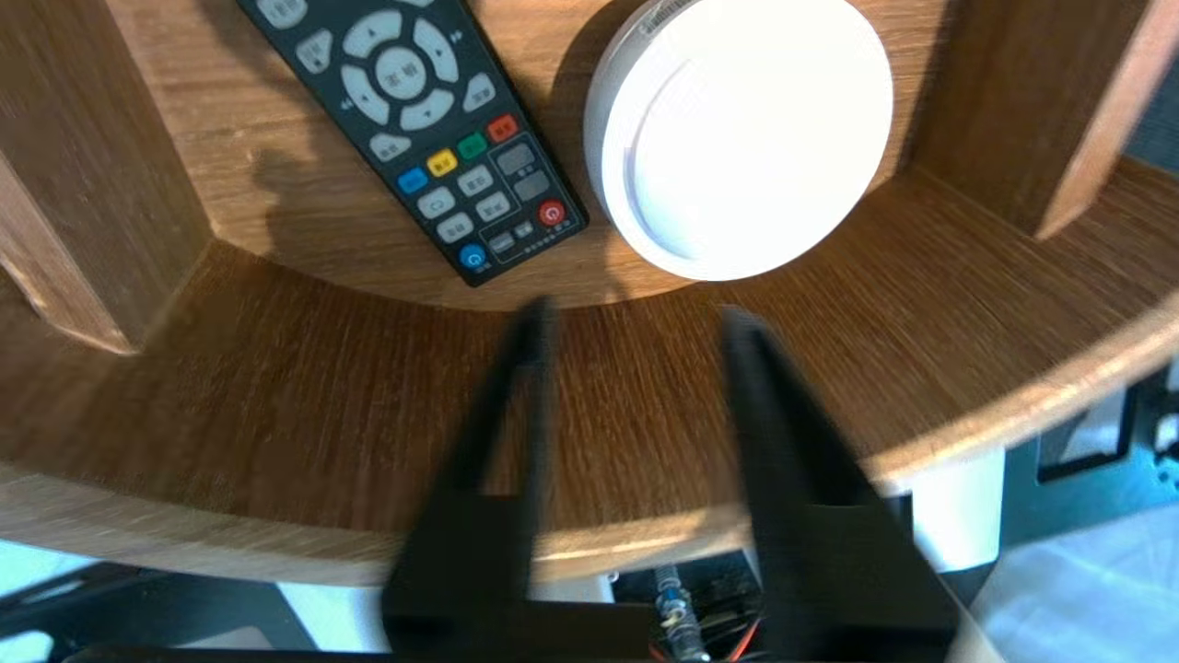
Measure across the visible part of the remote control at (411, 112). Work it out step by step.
Actual span ≈ 4.8 cm
Endpoints: (362, 153), (491, 49)
Apparent span = √((491 − 362)² + (153 − 49)²) = 166 px
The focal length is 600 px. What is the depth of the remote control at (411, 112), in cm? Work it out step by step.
Distance from the camera = focal length × actual span / apparent span = 600 × 4.8 / 166 = 17.3 cm
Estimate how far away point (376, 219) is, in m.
0.207
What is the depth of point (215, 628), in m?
0.300
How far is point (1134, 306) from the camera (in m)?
0.155
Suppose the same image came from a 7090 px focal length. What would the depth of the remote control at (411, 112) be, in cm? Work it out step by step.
Distance from the camera = focal length × actual span / apparent span = 7090 × 4.8 / 166 = 205.0 cm
